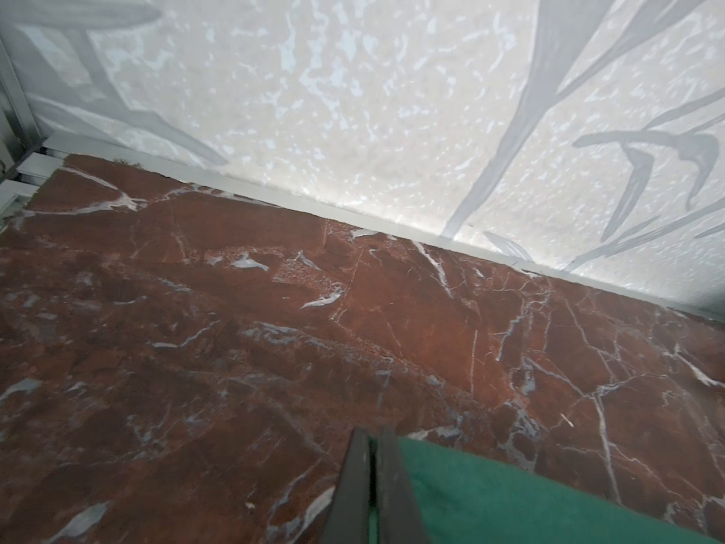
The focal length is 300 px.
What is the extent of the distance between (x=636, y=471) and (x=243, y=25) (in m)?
0.436

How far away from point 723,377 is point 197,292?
623 millimetres

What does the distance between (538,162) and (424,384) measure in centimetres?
23.4

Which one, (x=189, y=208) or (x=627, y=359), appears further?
(x=627, y=359)

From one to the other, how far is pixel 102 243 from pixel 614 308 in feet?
1.723

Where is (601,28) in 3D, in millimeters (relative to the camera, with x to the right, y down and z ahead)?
(176, -167, 217)

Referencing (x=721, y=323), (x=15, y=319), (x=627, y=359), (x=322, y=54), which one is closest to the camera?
(x=15, y=319)

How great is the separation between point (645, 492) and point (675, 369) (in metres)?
0.199

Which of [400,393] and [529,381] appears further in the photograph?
[529,381]

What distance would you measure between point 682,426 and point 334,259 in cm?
38.5

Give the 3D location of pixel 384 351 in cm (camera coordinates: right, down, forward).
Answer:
(1.6, 5.4, 22.3)

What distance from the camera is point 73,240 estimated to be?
0.622 feet

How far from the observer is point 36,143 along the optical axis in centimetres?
23.9

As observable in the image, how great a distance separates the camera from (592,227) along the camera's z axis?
0.370m

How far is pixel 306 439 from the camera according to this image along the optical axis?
0.568 feet

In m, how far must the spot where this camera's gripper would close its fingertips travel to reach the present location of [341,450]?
0.094

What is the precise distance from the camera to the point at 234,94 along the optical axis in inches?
9.39

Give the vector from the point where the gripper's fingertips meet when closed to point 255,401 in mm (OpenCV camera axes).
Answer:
(-63, 18, 81)

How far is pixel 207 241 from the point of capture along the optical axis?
0.727 feet

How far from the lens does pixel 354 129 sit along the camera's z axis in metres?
0.264

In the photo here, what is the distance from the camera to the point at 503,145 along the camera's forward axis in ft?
0.927

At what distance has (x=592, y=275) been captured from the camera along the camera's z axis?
0.438 metres

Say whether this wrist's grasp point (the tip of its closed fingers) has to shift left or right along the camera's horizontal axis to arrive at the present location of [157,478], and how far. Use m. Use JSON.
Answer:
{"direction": "left", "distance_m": 0.096}

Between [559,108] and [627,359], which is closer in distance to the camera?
[559,108]

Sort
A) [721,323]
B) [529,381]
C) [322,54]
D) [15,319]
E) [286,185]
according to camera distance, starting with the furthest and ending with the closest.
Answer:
[721,323]
[286,185]
[529,381]
[322,54]
[15,319]

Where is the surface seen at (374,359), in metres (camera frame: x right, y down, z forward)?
(0.009, 0.058, 0.217)

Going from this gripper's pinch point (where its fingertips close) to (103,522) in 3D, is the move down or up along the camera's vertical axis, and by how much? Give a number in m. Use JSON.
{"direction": "down", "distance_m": 0.046}
